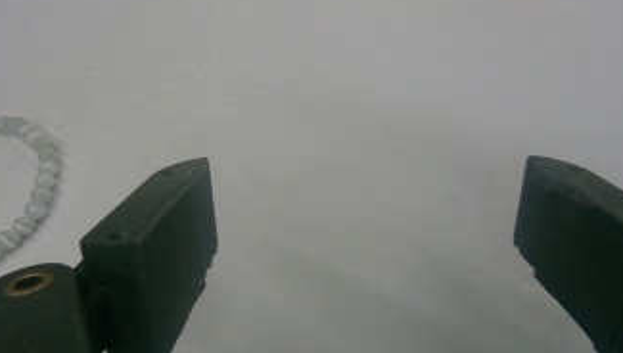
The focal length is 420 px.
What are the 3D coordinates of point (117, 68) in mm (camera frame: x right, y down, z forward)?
(-85, -48, 189)

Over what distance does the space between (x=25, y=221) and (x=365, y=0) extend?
0.17 metres

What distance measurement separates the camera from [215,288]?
0.426 feet

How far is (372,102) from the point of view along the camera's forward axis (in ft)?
0.55

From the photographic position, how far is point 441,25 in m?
0.19

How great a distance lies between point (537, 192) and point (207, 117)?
0.411ft

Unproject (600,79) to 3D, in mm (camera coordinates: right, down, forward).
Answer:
(122, -41, 168)

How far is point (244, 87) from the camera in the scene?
17.7 cm

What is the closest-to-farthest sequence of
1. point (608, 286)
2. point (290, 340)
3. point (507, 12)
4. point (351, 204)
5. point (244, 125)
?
point (608, 286)
point (290, 340)
point (351, 204)
point (244, 125)
point (507, 12)

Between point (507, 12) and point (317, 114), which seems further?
point (507, 12)

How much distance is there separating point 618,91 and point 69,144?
22.1cm

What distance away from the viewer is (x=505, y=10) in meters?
0.20

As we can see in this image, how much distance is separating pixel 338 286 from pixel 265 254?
26 mm

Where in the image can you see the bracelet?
(39, 181)

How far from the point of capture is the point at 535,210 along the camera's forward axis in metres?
0.09

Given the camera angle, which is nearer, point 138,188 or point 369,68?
point 138,188

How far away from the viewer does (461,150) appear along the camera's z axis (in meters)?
0.15

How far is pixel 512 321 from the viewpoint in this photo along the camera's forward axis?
0.386 ft
